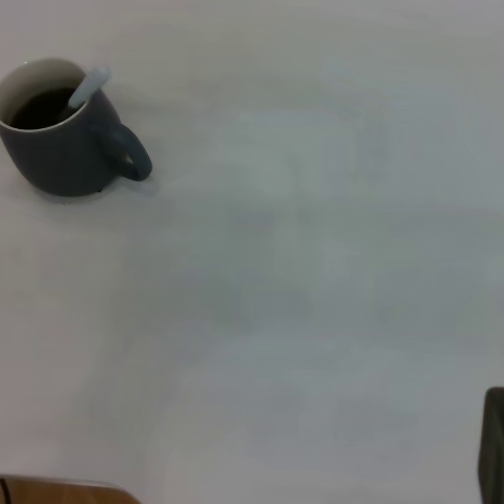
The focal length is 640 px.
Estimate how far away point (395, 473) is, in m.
0.457
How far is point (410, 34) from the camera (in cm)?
68.2
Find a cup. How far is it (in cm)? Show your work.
Location: (60, 156)
Opposite edges: (18, 169), (110, 101)
Span in pixels = sqrt((110 - 18)^2 + (169 - 101)^2) = 114 px
Actual span: about 9.8 cm
Depth = focal length * actual span / span in pixels = 640 * 9.8 / 114 = 55.0 cm
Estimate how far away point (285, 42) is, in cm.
67.5
